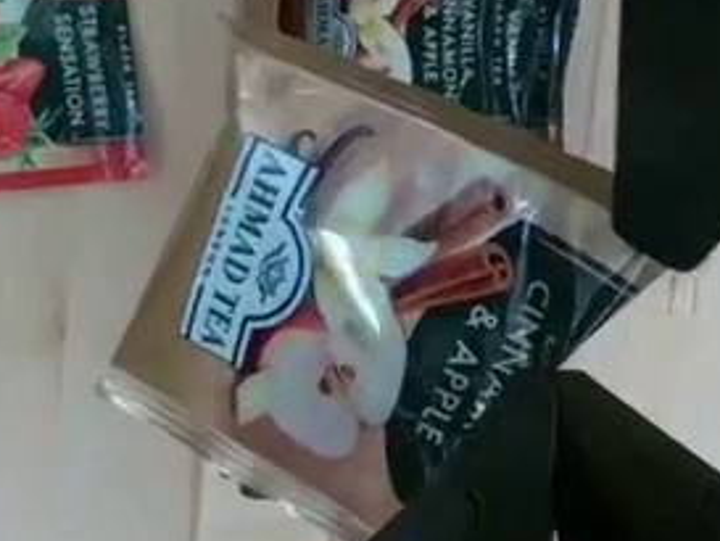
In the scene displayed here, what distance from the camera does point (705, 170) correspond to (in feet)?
0.29

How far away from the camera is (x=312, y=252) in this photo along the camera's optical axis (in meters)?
0.12

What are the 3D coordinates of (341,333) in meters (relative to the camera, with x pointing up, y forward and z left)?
(-0.009, 0.125, 0.002)

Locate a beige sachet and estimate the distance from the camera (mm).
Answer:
(362, 310), 122 mm

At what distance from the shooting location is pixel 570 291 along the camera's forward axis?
4.12 inches

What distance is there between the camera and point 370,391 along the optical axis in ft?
0.41

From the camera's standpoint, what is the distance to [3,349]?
0.27 m

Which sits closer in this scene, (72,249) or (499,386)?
(499,386)

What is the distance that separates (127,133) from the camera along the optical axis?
26.2 cm

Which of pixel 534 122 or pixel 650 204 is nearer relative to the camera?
pixel 650 204

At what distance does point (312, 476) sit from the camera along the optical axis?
131 mm

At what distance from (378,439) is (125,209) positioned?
166 mm

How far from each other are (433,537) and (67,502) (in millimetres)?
241

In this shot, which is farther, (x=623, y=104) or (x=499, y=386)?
(x=499, y=386)

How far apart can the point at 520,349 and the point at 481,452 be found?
3.2 centimetres

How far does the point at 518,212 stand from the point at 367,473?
1.78 inches

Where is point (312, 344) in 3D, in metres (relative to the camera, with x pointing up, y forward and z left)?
(-0.011, 0.128, 0.007)

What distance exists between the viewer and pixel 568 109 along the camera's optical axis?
0.29 metres
